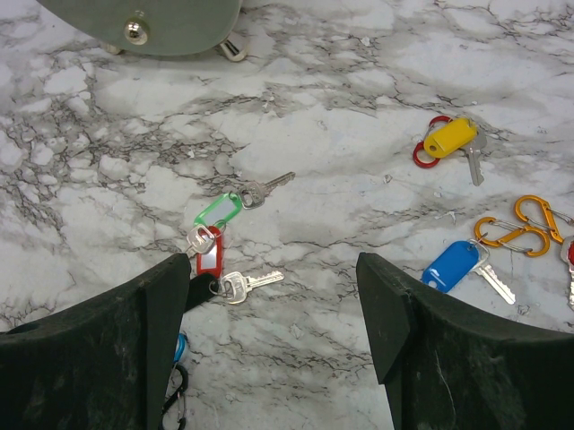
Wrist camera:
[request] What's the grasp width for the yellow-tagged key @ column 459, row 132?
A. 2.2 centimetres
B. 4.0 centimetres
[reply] A
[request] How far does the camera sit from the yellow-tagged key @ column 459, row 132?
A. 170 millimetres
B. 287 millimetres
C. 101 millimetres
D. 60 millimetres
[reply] B
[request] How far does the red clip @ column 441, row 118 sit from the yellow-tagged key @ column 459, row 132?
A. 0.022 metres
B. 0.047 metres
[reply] A
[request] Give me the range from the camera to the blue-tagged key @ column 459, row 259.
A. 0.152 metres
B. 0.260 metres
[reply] B
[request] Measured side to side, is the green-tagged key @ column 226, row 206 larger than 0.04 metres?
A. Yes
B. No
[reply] B
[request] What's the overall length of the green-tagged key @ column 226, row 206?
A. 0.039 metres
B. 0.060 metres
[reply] A
